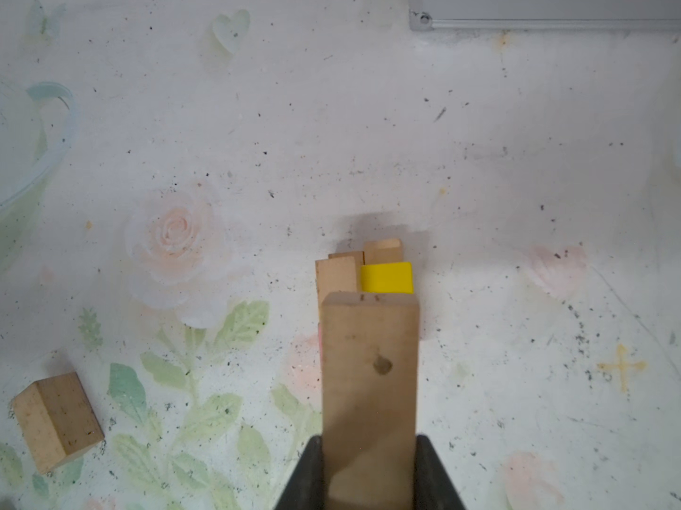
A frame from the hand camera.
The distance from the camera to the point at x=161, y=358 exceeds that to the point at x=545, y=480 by nine centimetres.
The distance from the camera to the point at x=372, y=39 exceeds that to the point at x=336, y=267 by five centimetres.
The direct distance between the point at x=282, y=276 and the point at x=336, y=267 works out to seven centimetres.
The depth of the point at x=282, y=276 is twenty-four centimetres.
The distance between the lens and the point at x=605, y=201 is eighteen centimetres.
